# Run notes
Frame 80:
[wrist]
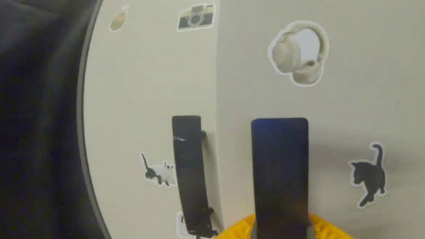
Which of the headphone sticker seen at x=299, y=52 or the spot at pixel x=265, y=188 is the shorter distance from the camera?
the spot at pixel x=265, y=188
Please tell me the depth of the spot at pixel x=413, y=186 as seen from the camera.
about 13.9 centimeters
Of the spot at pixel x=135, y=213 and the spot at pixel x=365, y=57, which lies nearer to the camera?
the spot at pixel x=365, y=57
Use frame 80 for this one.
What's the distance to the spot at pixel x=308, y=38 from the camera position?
about 16.3 centimeters
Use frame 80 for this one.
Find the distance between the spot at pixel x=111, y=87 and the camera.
about 25.5 centimeters
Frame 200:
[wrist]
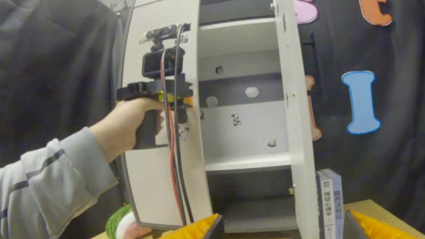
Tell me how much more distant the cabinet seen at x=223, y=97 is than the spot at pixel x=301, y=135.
about 56.8 centimeters
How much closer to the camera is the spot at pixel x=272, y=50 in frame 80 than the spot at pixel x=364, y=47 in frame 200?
60.5 centimeters
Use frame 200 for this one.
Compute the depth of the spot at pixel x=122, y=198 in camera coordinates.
about 107.2 centimeters
